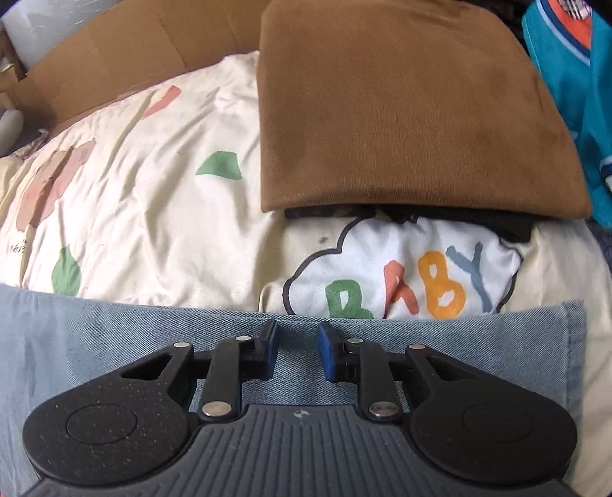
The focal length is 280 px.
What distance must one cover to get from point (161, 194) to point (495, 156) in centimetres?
28.7

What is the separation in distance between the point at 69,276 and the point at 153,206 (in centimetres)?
12.7

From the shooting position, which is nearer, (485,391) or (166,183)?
(485,391)

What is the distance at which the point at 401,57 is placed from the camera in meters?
0.161

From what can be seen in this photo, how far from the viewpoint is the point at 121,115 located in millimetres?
378

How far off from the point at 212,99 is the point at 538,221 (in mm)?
401

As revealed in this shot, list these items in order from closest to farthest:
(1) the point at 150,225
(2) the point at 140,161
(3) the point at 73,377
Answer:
(3) the point at 73,377
(1) the point at 150,225
(2) the point at 140,161

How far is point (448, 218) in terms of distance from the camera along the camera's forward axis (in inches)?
7.13

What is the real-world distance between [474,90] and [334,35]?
11.4cm

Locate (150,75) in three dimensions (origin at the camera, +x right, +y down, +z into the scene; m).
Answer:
(-0.314, -0.378, 0.426)

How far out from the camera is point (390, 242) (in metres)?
0.185

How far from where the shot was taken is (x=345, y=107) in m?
0.167

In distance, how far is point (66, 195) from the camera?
303mm

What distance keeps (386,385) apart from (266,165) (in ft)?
0.520

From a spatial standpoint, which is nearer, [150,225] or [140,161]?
[150,225]

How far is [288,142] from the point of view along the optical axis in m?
0.177

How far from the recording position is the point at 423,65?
159mm

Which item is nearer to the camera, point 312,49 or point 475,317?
point 475,317

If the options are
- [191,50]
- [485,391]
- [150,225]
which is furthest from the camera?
[191,50]

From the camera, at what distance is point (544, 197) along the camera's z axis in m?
0.149

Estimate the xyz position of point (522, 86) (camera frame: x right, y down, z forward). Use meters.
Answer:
(0.192, -0.155, 0.163)

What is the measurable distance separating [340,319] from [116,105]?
1.878 ft

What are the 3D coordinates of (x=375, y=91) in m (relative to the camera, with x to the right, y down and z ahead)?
(0.046, -0.114, 0.163)
